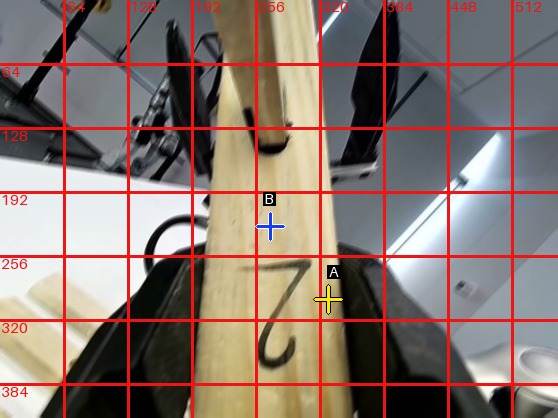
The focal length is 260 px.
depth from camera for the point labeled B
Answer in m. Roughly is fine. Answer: About 0.08 m
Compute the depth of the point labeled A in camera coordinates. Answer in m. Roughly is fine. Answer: About 0.07 m
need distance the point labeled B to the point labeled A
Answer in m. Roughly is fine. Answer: About 0.03 m
